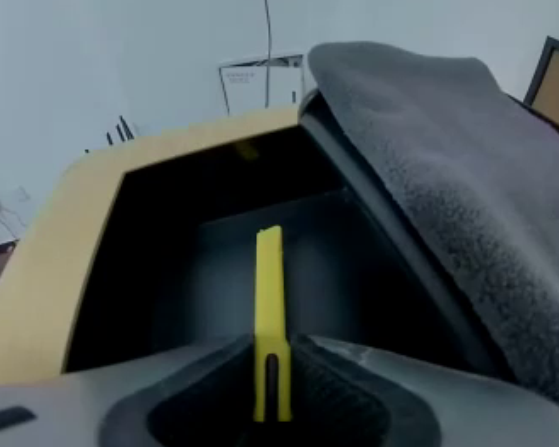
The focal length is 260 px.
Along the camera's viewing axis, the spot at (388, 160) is 7 centimetres out.
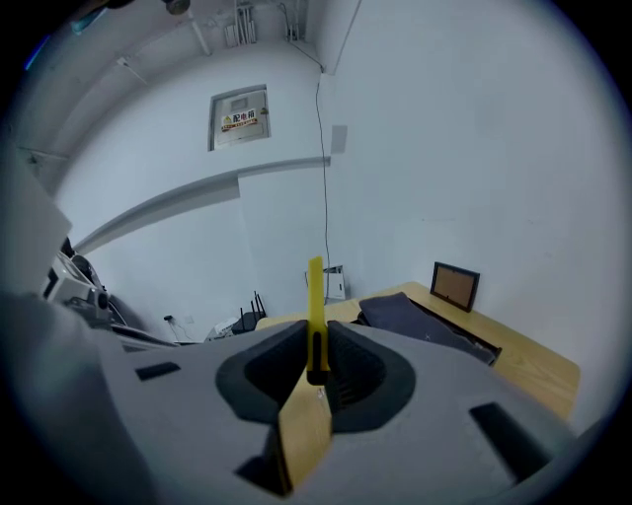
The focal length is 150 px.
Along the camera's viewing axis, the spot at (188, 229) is 98 centimetres out.
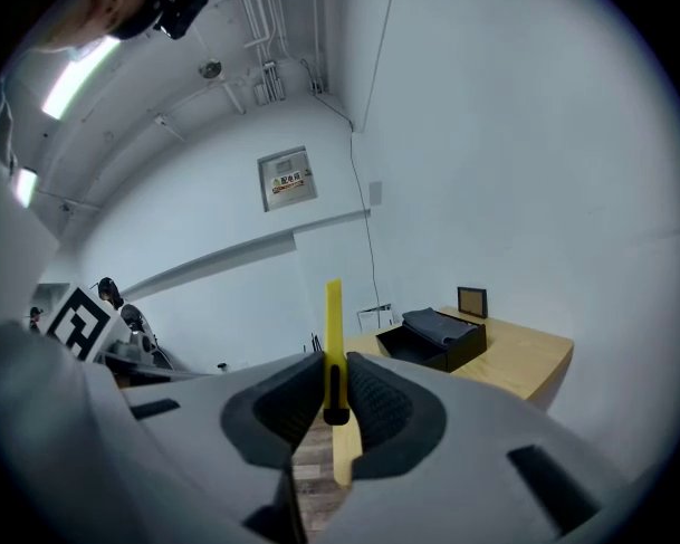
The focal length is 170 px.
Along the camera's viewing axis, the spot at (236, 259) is 139 centimetres out.
